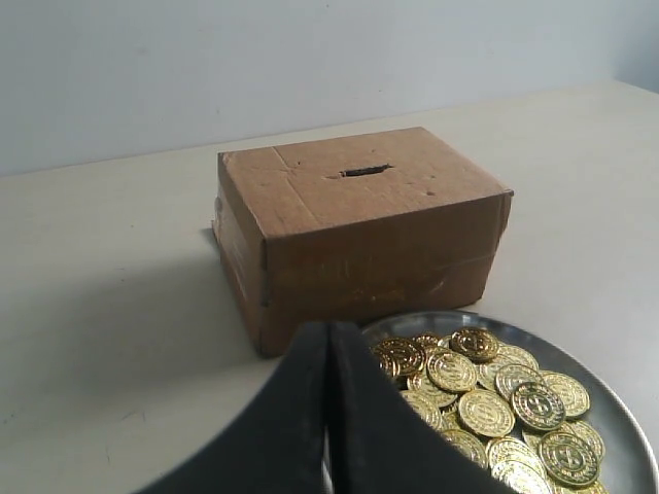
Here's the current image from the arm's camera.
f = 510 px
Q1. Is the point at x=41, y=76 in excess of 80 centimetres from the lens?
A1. no

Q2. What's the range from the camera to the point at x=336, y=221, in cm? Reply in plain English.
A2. The camera sees the point at x=336, y=221 at a depth of 33.0 centimetres.

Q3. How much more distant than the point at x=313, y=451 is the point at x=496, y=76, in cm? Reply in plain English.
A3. From the viewpoint, the point at x=496, y=76 is farther than the point at x=313, y=451 by approximately 79.0 centimetres.

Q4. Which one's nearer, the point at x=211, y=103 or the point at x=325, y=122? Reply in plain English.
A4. Comparing the point at x=211, y=103 and the point at x=325, y=122, the smaller distance from the camera belongs to the point at x=211, y=103.

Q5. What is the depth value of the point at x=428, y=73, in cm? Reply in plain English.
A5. The range from the camera to the point at x=428, y=73 is 78.9 centimetres.

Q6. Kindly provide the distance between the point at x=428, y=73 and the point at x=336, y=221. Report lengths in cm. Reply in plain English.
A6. Between the point at x=428, y=73 and the point at x=336, y=221, the distance is 53.6 centimetres.

